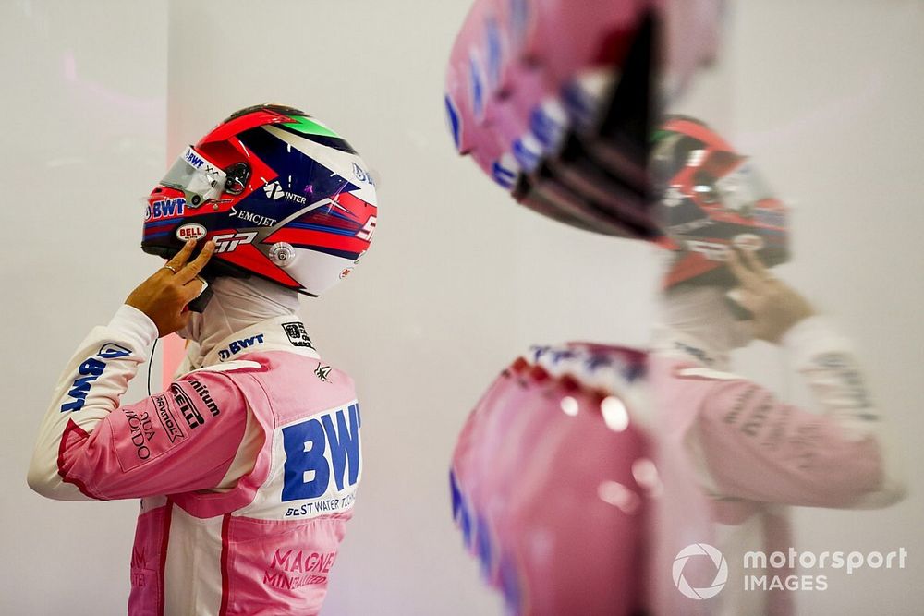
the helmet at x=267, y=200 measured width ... 25 cm.
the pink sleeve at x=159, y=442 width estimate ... 13 cm.
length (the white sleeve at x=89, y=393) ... 28 cm.
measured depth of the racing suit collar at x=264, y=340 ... 183 cm.
